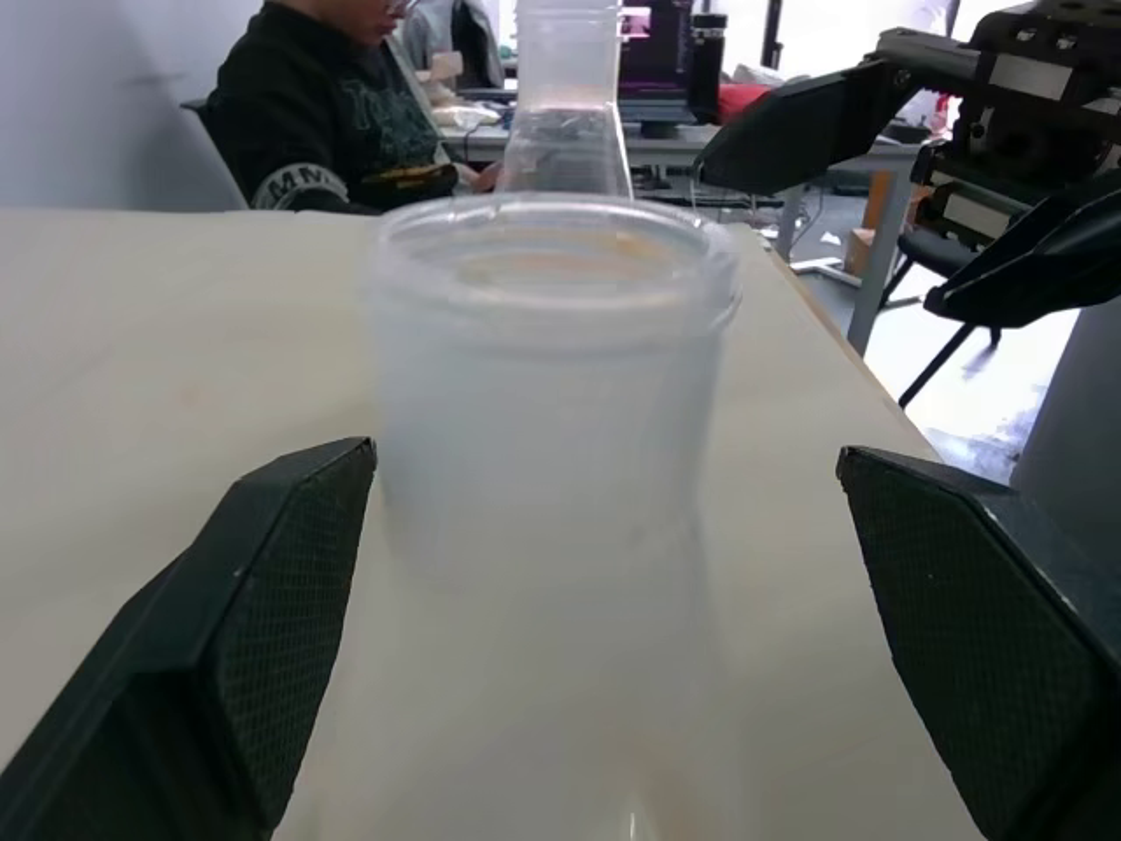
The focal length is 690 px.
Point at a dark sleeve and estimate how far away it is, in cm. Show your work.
Pixel: (270, 121)
Opposite edges: (225, 158), (334, 119)
Size in pixels = √((334 - 225)² + (158 - 119)²) = 116 px
Real size ≈ 14.9 cm
Depth = focal length · real size / size in pixels = 690 · 14.9 / 116 = 88.6 cm
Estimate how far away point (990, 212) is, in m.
0.203
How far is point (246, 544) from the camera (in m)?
0.065
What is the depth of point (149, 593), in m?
0.062
